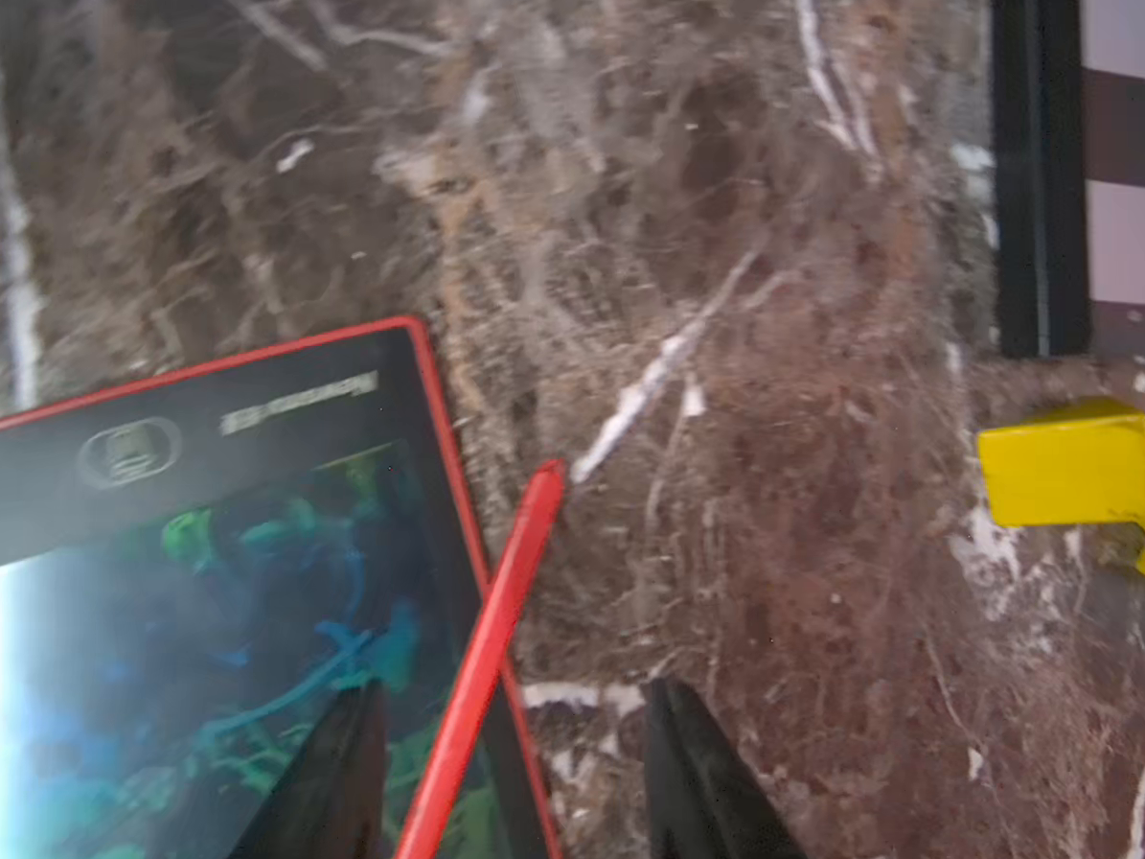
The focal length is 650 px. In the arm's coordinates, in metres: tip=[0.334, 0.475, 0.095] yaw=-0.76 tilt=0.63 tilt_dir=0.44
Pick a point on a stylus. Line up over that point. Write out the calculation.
Stylus: pixel (478, 676)
Going straight down, the gripper lands at: (436, 598)
Offset right in the picture: about 0.012 m
Offset up in the picture: about -0.019 m
Picture right, in the arm's axes = (cos(yaw), sin(yaw)) = (cos(-0.76), sin(-0.76)) = (0.725, -0.689)
Picture up, in the arm's axes = (-sin(yaw), cos(yaw)) = (0.689, 0.725)
Move = offset right * picture right + offset up * picture up = 0.012 * (0.725, -0.689) + (-0.019) * (0.689, 0.725) = (-0.004, -0.022) m
Goal = tip + move = (0.334, 0.475) + (-0.004, -0.022) = (0.330, 0.453) m
Distance to move = sqrt((-0.004)^2 + (-0.022)^2) = 0.022 m
Lined up to begin with (within 0.02 m)? 0.022 >= 0.02, so no
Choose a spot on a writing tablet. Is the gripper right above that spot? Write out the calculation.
Writing tablet: pixel (82, 599)
Going straight down, the gripper lands at: (436, 598)
Offset right in the picture: about -0.081 m
Offset up in the picture: about 0.003 m
Picture right, in the arm's axes = (cos(yaw), sin(yaw)) = (cos(-0.76), sin(-0.76)) = (0.725, -0.689)
Picture up, in the arm's axes = (-sin(yaw), cos(yaw)) = (0.689, 0.725)
Move = offset right * picture right + offset up * picture up = -0.081 * (0.725, -0.689) + 0.003 * (0.689, 0.725) = (-0.057, 0.058) m
Goal = tip + move = (0.334, 0.475) + (-0.057, 0.058) = (0.277, 0.533) m
Distance to move = sqrt((-0.057)^2 + 0.058^2) = 0.081 m
Lined up (within 0.02 m)? 0.081 >= 0.02, so no
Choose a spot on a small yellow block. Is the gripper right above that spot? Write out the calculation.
Small yellow block: pixel (1085, 464)
Going straight down, the gripper lands at: (436, 598)
Offset right in the picture: about 0.195 m
Offset up in the picture: about 0.031 m
Picture right, in the arm's axes = (cos(yaw), sin(yaw)) = (cos(-0.76), sin(-0.76)) = (0.725, -0.689)
Picture up, in the arm's axes = (-sin(yaw), cos(yaw)) = (0.689, 0.725)
Move = offset right * picture right + offset up * picture up = 0.195 * (0.725, -0.689) + 0.031 * (0.689, 0.725) = (0.163, -0.112) m
Goal = tip + move = (0.334, 0.475) + (0.163, -0.112) = (0.497, 0.363) m
Distance to move = sqrt(0.163^2 + (-0.112)^2) = 0.198 m
Lined up (within 0.02 m)? 0.198 >= 0.02, so no
